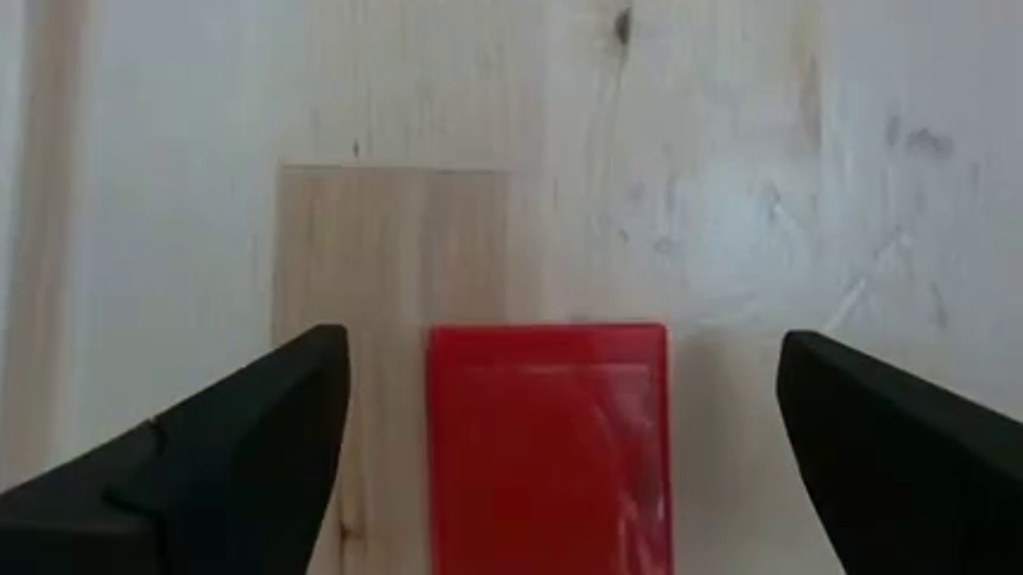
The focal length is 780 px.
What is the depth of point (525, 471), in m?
0.110
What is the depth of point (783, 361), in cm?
10.8
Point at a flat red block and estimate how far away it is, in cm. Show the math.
Pixel: (544, 483)
Edges: (431, 491), (671, 486)
Apparent size = √((671 − 431)² + (491 − 486)²) = 240 px
True size ≈ 3.4 cm
Depth = focal length × true size / apparent size = 780 × 3.4 / 240 = 11.1 cm
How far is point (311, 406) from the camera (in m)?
0.090
